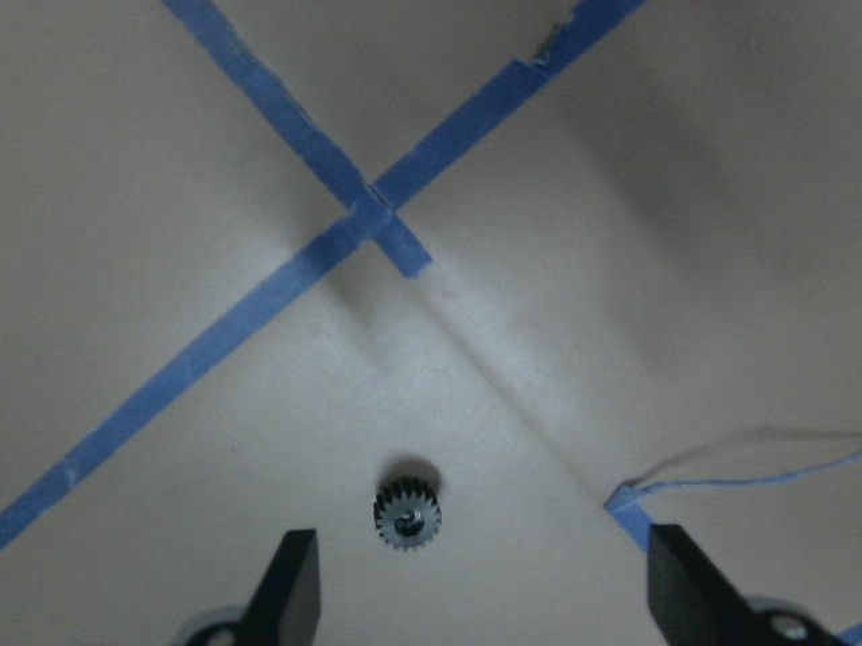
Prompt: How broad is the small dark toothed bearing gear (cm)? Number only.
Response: 2.2

